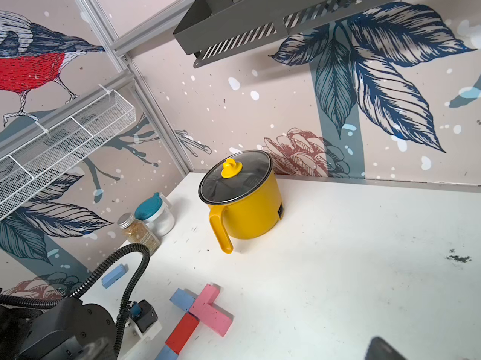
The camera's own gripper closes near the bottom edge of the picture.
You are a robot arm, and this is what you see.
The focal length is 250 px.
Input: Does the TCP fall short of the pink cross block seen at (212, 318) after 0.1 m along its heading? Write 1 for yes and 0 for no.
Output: 1
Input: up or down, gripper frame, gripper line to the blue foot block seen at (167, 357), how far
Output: down by 0.323 m
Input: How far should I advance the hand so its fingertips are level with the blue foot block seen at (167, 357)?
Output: about 0.218 m
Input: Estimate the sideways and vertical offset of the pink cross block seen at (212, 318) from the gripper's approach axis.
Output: left by 0.050 m, down by 0.281 m
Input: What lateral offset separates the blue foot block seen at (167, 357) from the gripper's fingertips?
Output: left by 0.126 m
